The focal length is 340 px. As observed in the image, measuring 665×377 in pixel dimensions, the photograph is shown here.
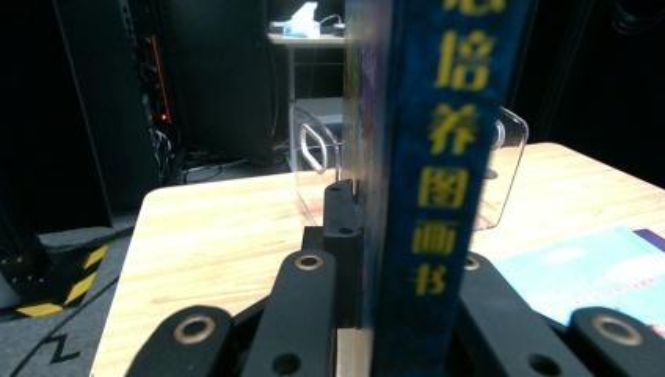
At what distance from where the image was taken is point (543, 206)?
0.503 metres

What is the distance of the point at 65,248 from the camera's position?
1286mm

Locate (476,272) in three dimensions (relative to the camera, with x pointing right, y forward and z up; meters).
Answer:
(0.031, 0.074, -0.018)

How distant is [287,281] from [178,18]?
1.946 m

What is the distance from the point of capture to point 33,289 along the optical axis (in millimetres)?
1123

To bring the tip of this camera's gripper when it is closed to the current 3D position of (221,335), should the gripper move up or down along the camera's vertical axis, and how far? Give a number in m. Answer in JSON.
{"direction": "down", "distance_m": 0.017}

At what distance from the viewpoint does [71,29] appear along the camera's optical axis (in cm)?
112.6

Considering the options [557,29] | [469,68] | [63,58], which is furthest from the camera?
[557,29]

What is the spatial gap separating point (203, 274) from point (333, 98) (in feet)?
5.777

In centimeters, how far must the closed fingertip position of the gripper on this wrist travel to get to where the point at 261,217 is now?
36.2

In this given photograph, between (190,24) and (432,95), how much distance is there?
1907 millimetres

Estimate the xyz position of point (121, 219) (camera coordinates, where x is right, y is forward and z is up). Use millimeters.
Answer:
(-927, 1478, -129)

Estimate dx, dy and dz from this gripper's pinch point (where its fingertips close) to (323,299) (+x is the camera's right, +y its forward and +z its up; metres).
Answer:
(-0.011, -0.050, -0.013)

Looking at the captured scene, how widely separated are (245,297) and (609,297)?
37.4 cm

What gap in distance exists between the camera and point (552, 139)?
1523 millimetres

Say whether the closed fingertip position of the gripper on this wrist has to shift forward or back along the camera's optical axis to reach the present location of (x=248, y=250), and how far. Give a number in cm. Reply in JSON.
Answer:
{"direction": "forward", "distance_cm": 28.7}

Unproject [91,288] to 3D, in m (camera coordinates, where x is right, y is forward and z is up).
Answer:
(-0.817, 1.140, -0.333)

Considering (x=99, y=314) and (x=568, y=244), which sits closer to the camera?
(x=568, y=244)

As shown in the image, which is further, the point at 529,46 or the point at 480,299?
the point at 529,46

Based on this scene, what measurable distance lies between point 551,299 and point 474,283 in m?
0.351

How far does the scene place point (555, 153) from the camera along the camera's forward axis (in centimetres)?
68.3

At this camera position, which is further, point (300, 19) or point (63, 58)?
point (300, 19)

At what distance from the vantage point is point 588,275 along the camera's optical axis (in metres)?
0.379

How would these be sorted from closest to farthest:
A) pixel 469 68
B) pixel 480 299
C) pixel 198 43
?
pixel 469 68 → pixel 480 299 → pixel 198 43

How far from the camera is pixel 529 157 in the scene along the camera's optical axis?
25.93 inches

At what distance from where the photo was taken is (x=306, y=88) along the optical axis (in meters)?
2.034

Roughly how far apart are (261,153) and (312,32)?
2.203 ft
